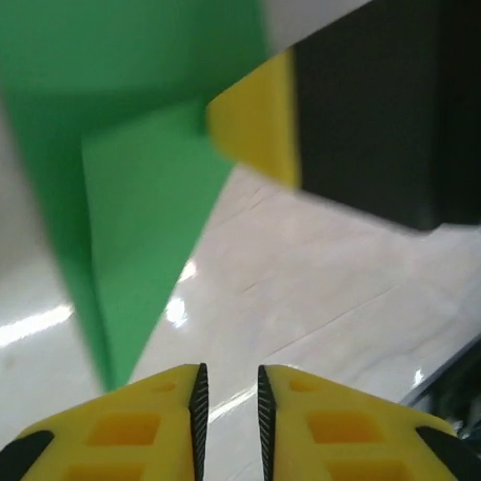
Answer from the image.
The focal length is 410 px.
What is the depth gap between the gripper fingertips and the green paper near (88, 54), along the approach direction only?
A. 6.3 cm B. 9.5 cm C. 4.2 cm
A.

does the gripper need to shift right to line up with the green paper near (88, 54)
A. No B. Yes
A.

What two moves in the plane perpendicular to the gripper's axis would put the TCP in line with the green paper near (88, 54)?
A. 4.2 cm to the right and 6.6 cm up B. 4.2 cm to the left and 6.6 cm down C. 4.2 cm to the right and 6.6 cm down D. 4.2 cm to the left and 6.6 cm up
D.

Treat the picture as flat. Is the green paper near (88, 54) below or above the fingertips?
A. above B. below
A.

